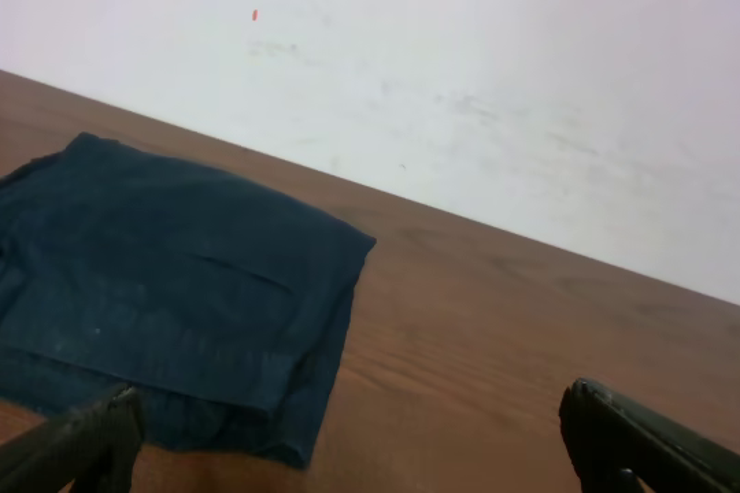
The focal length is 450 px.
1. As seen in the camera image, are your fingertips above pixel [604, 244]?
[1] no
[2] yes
[1] no
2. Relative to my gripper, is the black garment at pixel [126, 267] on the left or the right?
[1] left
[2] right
[1] left
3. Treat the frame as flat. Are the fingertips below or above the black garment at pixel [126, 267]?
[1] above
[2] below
[2] below
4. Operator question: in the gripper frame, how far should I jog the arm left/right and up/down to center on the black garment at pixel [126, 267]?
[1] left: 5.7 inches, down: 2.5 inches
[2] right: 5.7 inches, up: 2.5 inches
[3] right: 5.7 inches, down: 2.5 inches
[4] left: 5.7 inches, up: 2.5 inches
[1] left: 5.7 inches, down: 2.5 inches
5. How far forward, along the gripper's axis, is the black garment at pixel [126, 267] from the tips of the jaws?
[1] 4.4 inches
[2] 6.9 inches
[2] 6.9 inches
